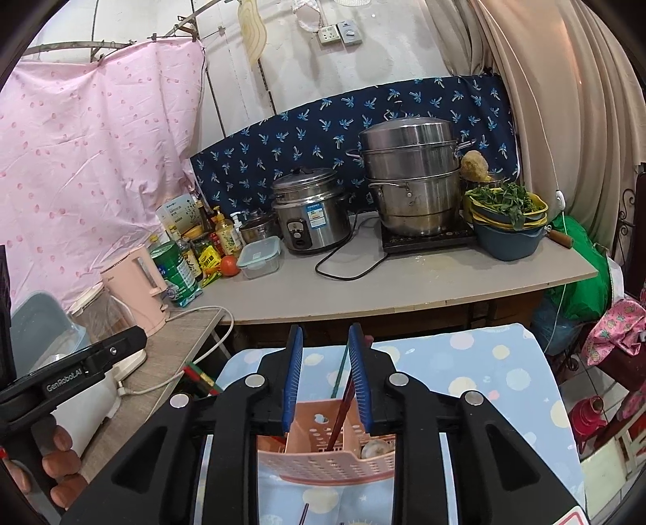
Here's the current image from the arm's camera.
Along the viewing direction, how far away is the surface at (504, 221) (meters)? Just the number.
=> 0.470
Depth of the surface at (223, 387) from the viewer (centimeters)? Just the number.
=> 48.1
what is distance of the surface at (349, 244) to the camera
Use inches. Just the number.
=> 33.8
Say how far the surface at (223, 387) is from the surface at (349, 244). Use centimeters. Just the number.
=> 59.8
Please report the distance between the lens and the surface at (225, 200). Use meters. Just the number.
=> 1.140
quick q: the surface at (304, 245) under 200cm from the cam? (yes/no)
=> yes
